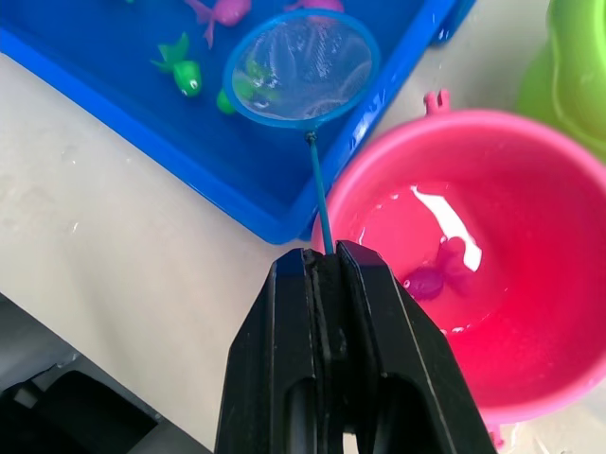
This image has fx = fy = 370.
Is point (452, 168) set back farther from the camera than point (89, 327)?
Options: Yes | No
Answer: No
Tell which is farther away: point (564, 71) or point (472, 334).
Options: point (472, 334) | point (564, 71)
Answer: point (472, 334)
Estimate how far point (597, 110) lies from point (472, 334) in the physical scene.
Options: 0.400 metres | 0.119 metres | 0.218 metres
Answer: 0.119 metres
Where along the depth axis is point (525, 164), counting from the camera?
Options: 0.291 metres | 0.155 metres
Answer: 0.155 metres
